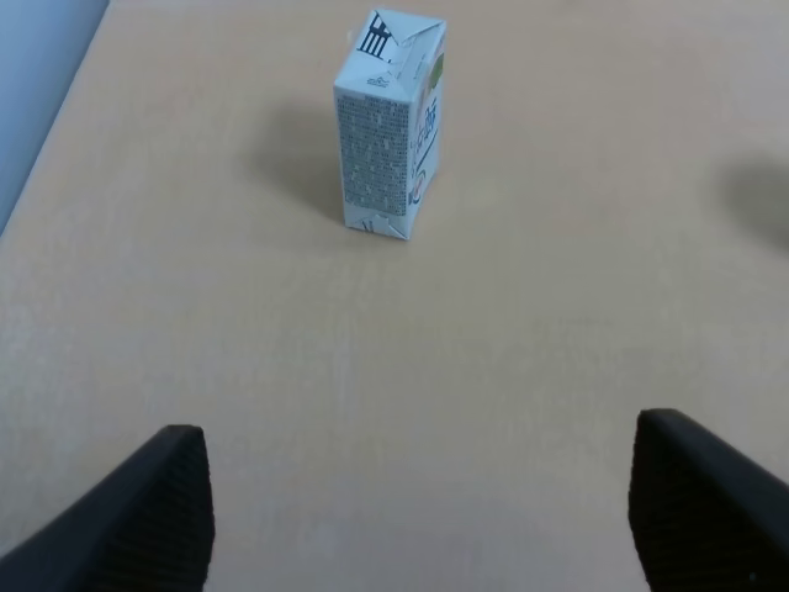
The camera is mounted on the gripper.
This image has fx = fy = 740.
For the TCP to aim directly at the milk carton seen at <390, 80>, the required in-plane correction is 0 cm left and 4 cm up.
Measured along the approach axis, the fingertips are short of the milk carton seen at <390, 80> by 24 cm.
